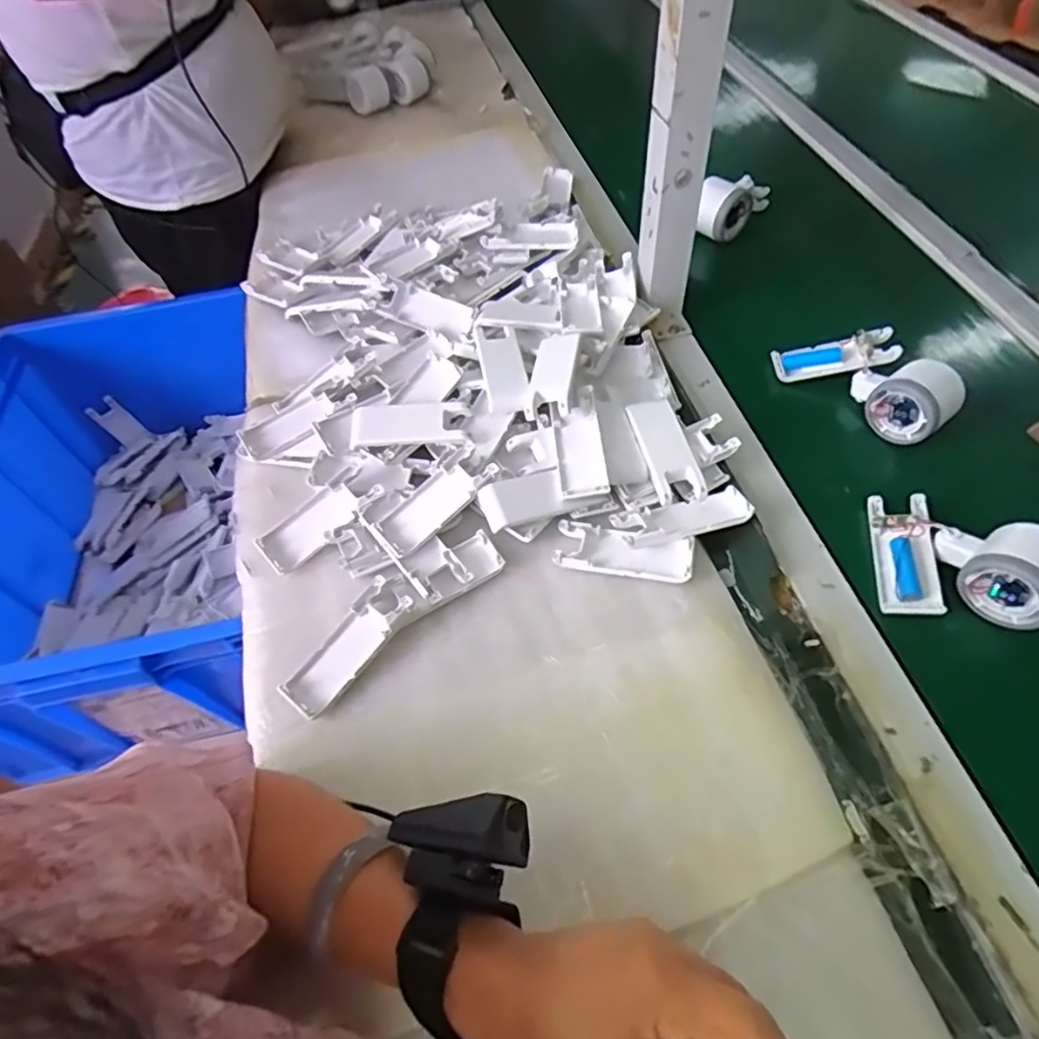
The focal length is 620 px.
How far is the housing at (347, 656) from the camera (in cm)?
44.9
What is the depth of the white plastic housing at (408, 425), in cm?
53.2
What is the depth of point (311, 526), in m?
0.494
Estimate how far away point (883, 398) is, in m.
0.543
